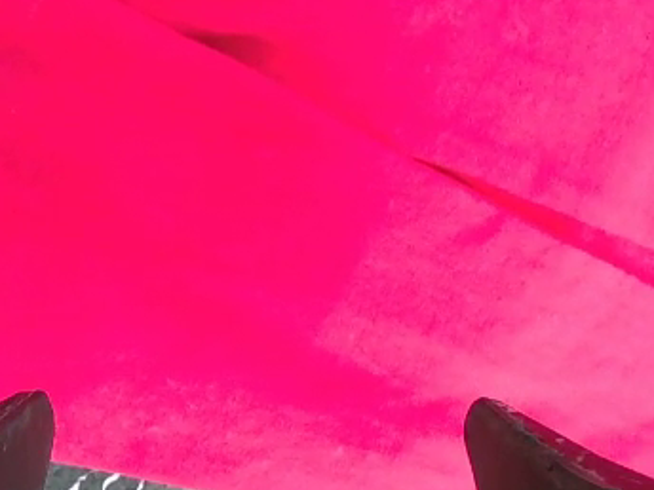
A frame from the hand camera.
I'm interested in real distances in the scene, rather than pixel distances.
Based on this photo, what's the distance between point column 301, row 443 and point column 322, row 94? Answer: 9.3 cm.
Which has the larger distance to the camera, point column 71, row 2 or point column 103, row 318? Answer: Point column 103, row 318.
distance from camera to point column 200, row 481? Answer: 19.4 cm.
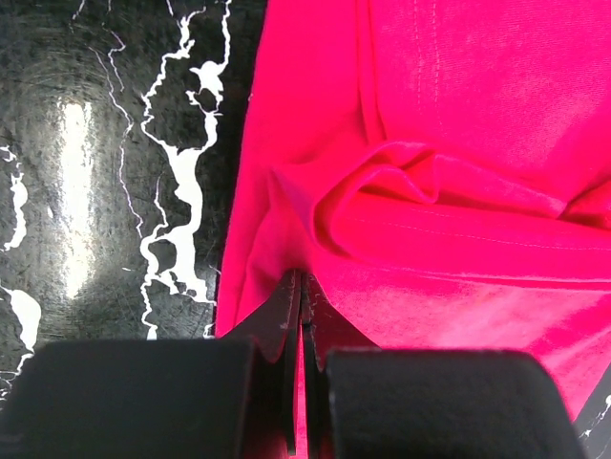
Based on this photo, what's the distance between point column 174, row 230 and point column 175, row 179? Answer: 2.0 cm.
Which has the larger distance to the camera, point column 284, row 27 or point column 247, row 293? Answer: Point column 247, row 293.
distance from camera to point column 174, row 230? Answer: 13.6 cm.
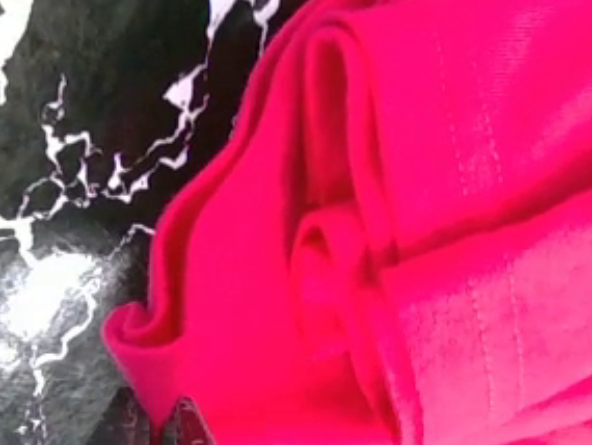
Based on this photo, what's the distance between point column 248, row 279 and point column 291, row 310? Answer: 1.2 cm.
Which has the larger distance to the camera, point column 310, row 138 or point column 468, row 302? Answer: Point column 310, row 138.
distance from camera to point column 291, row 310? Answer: 17.5 cm.
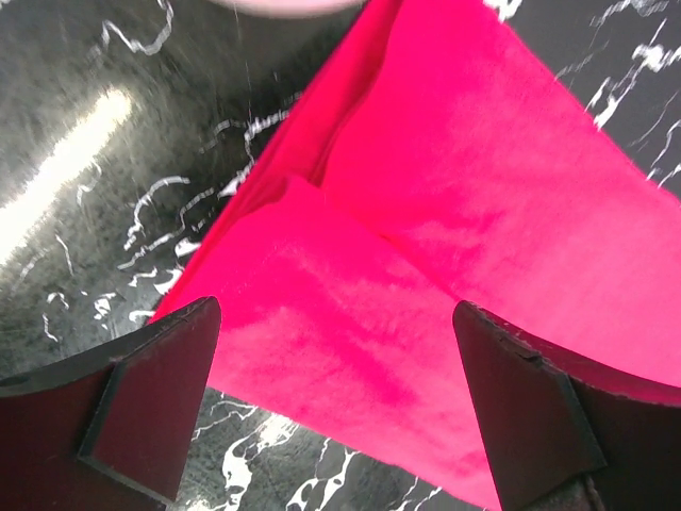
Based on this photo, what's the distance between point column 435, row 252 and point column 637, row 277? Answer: 15.6 cm.
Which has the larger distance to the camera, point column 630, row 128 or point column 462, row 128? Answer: Point column 630, row 128.
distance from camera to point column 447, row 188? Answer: 20.4 cm.
